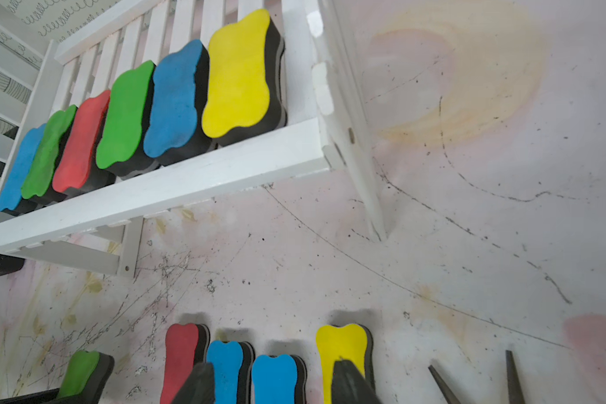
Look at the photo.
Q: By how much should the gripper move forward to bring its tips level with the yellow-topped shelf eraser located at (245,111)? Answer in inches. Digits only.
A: 3.2
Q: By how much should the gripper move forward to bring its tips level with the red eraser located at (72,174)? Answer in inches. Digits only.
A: 4.6
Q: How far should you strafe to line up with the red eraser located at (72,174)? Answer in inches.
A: left: 5.1
